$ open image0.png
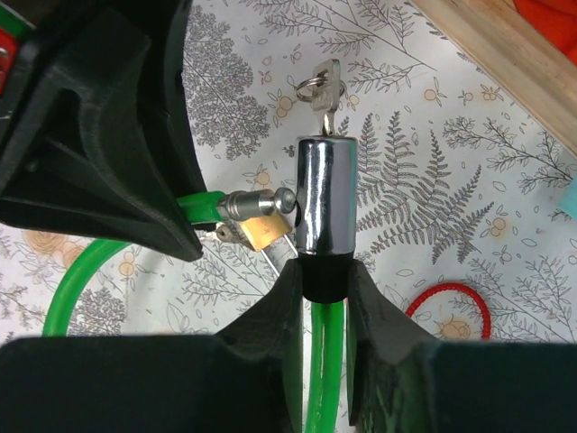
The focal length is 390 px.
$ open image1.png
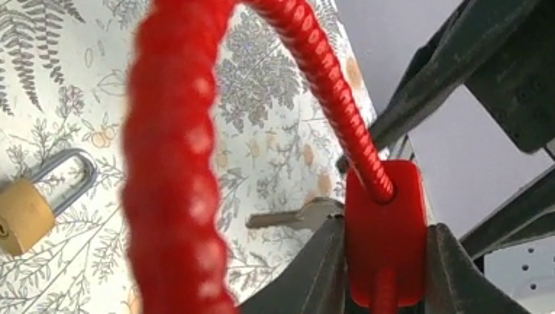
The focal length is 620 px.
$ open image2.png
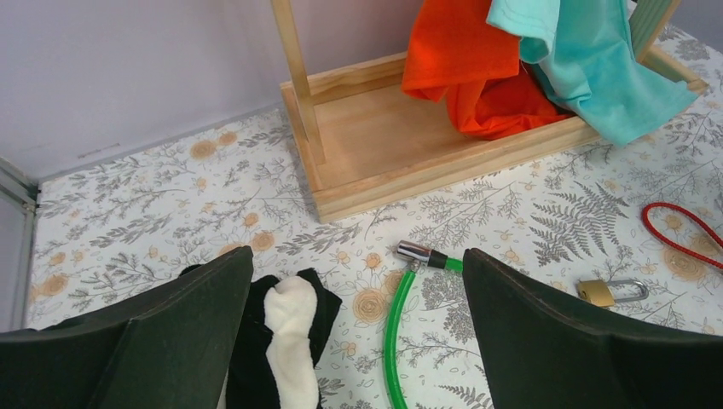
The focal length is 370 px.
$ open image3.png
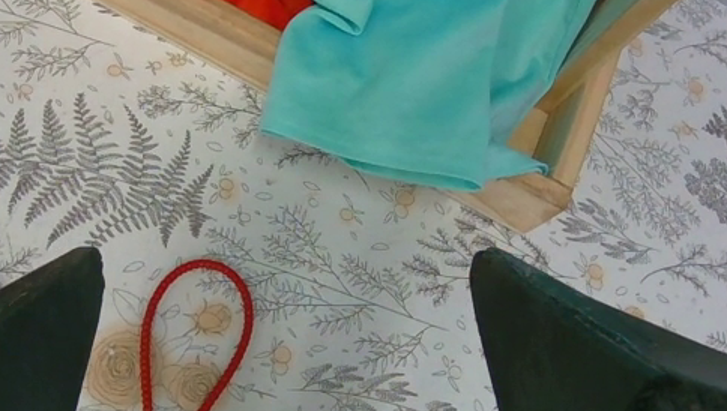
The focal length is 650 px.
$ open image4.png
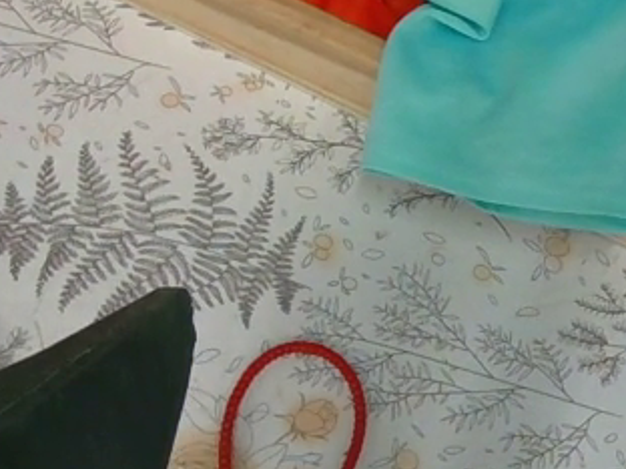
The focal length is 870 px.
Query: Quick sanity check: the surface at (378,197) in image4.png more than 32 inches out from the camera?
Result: No
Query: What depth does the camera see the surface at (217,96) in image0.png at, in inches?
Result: It's about 12.4 inches away.
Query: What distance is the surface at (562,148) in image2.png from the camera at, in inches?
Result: It's roughly 20.2 inches from the lens.
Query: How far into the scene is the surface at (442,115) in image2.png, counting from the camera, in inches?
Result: The depth is 22.4 inches.
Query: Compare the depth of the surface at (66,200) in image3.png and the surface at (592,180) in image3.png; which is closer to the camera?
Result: Going with the surface at (66,200) in image3.png.
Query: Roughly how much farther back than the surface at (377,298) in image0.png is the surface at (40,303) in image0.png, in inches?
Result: 9.7 inches more distance.
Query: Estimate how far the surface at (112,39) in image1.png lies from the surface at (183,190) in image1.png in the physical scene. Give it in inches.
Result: ~15.1 inches
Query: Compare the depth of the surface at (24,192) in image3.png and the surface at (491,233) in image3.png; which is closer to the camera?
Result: The surface at (24,192) in image3.png is in front.
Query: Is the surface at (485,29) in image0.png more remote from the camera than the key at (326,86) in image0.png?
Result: Yes
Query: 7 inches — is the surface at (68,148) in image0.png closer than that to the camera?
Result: Yes
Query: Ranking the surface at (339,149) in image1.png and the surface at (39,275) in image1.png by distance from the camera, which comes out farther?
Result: That would be the surface at (339,149) in image1.png.
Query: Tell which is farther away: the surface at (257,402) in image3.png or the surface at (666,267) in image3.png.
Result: Looks like the surface at (666,267) in image3.png.
